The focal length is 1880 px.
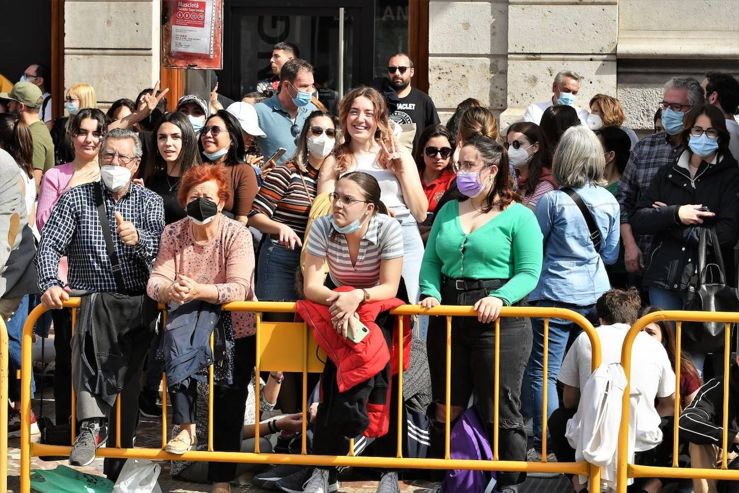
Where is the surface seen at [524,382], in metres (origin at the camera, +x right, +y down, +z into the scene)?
(0.93, 0.81, 11.27)

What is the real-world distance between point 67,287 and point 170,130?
1.59 meters

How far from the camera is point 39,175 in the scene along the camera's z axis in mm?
14990

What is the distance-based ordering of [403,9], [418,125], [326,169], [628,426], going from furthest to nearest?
[403,9], [418,125], [326,169], [628,426]

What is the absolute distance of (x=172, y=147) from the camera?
11.7 metres

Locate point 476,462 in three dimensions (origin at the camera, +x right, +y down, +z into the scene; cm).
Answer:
(53, 107, 938)

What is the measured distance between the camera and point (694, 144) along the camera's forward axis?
11800mm

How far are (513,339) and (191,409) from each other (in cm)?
169

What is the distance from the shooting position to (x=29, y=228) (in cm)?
1172

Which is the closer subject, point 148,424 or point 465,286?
point 465,286

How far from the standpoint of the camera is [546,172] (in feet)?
40.7

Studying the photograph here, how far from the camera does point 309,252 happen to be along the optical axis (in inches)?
376

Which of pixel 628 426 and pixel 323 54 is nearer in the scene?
pixel 628 426

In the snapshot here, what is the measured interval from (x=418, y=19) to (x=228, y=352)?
33.9 ft

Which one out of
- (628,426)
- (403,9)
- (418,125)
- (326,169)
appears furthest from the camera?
(403,9)

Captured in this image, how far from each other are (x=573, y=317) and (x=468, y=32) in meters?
9.81

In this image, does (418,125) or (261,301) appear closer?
(261,301)

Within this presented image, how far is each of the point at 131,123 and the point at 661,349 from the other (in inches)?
250

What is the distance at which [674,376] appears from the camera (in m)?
9.75

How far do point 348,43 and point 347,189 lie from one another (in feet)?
36.6

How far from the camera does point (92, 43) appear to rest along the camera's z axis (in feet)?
63.5

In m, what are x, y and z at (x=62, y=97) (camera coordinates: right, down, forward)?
(-3.29, -1.60, 20.18)

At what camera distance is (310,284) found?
31.0 feet
